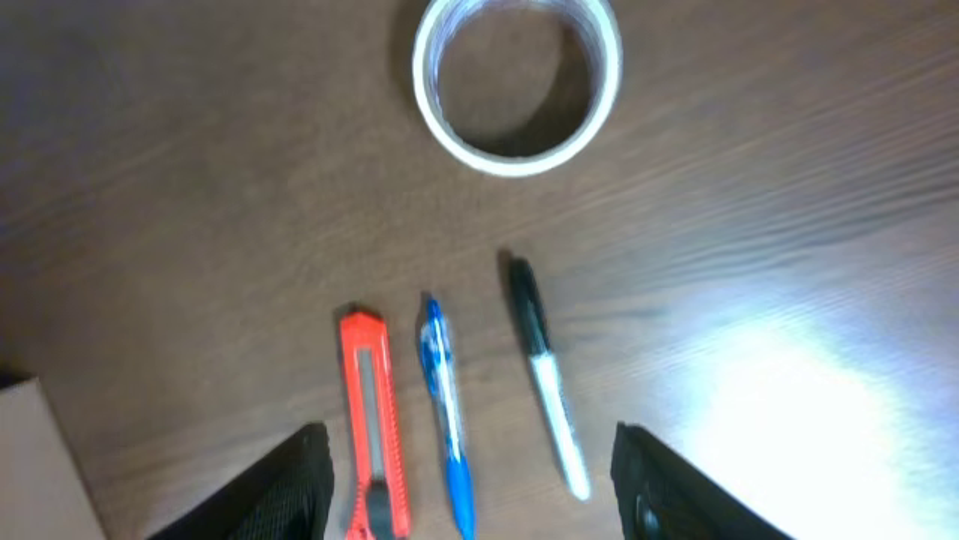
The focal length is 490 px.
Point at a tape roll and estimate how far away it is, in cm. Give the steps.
Location: (597, 39)
Edge pixels: (414, 88), (618, 88)
Apparent size = 618 - 414 = 204 px
True size ~ 9.0 cm
Distance = focal length * true size / apparent size = 490 * 9.0 / 204 = 21.6 cm
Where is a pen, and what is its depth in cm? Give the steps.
Location: (525, 293)
Edge pixels: (514, 258), (580, 498)
Apparent size = sqrt((580 - 514)**2 + (498 - 258)**2) = 249 px
True size ~ 13.9 cm
Distance = focal length * true size / apparent size = 490 * 13.9 / 249 = 27.4 cm
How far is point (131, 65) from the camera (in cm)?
24.9
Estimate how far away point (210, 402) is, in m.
0.277
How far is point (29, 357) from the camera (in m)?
0.280
